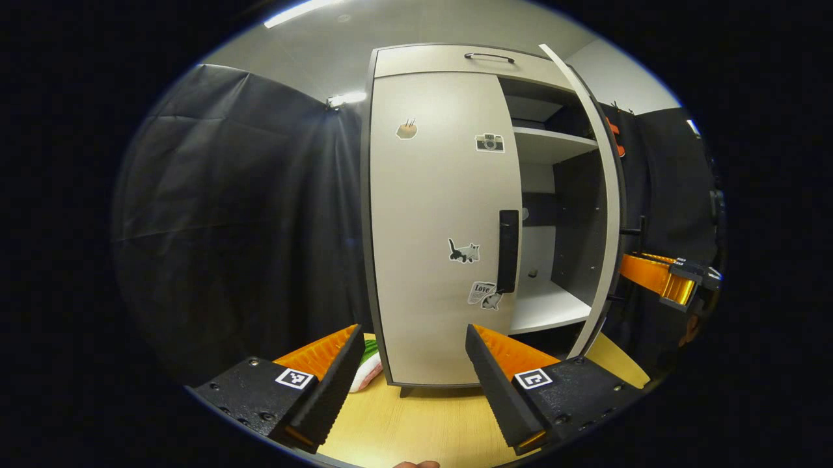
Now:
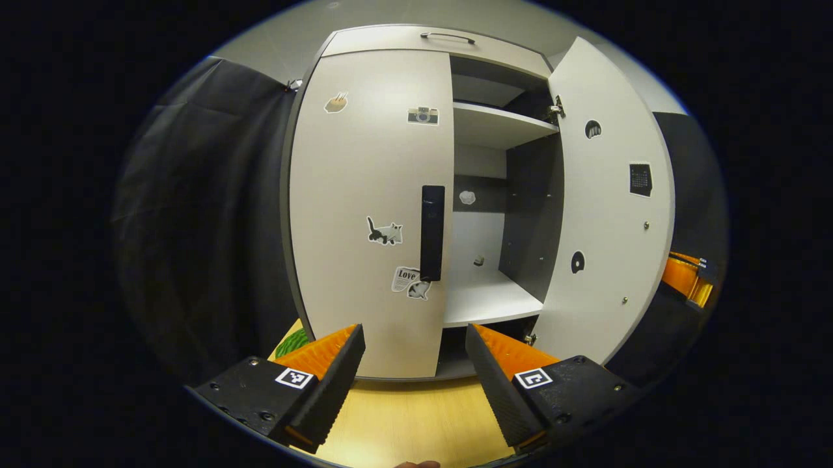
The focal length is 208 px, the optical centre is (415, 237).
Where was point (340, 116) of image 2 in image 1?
[413, 142]
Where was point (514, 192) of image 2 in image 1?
[564, 206]
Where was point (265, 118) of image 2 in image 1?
[311, 138]
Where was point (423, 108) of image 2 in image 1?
[489, 135]
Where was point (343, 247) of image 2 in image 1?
[425, 266]
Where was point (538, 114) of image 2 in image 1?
[579, 130]
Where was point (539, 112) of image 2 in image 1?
[579, 128]
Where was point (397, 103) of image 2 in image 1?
[464, 130]
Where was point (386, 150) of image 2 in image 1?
[461, 177]
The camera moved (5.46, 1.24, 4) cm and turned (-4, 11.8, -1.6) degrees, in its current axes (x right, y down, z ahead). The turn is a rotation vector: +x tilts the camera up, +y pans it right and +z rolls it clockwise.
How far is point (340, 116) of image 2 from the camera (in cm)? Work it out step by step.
In image 1: (413, 142)
Lens distortion: too large to triangulate
Depth by eye ≈ 25.4 cm
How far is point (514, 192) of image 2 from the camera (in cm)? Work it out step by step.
In image 1: (564, 206)
Lens distortion: too large to triangulate
Depth by eye ≈ 55.0 cm
